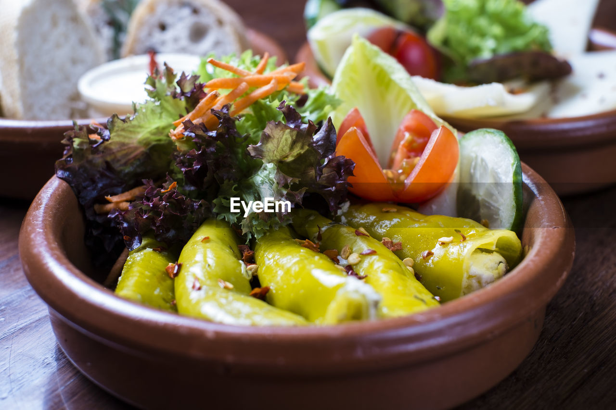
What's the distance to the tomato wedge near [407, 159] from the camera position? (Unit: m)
0.295m
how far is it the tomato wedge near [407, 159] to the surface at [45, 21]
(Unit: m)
0.199m
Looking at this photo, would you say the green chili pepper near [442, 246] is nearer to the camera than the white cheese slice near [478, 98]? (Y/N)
Y
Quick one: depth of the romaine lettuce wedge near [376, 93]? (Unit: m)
0.327m
